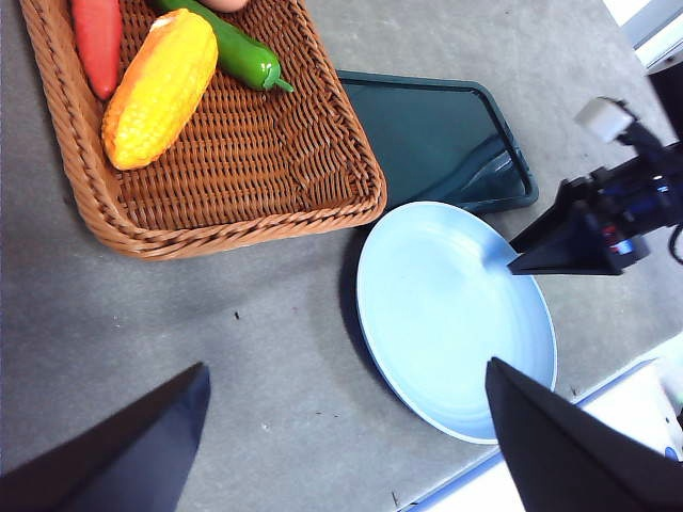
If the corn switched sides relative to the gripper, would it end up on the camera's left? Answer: no
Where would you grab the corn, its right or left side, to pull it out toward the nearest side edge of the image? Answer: left
